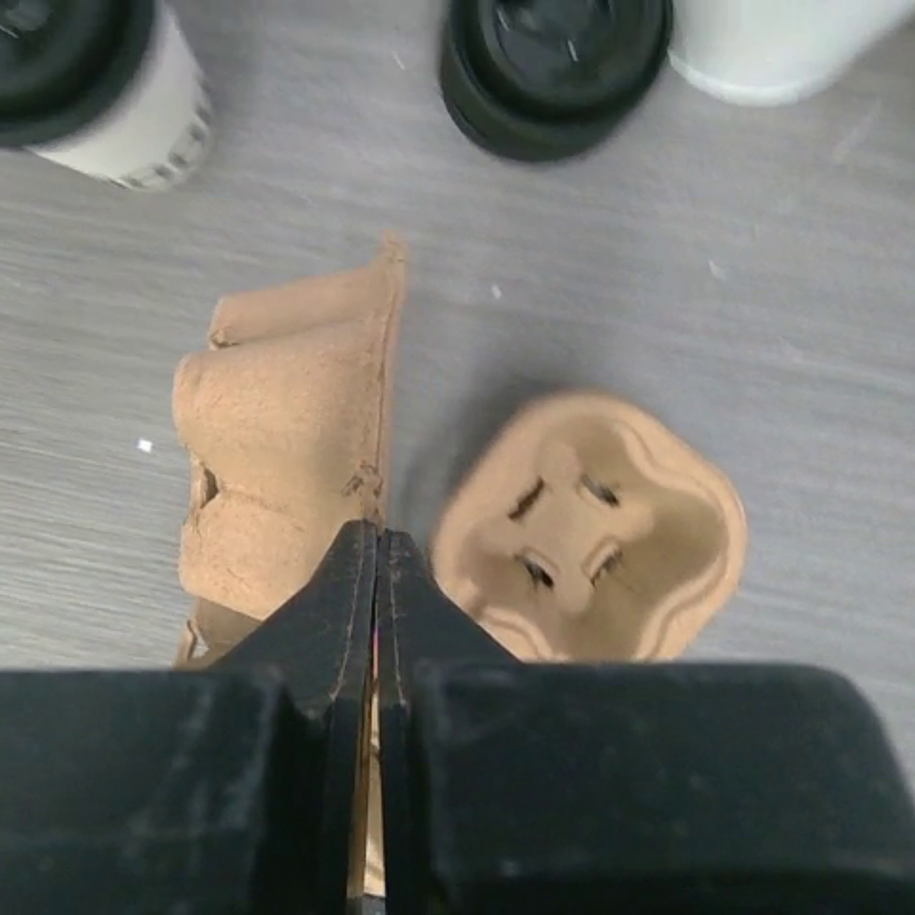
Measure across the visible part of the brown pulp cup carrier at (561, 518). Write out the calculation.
True size ≈ 10.8 cm
Endpoints: (483, 455), (700, 629)
Size in pixels = √((700 − 483)² + (629 − 455)²) = 278 px
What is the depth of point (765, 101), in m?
0.314
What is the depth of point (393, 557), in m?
0.122
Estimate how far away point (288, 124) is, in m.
0.326
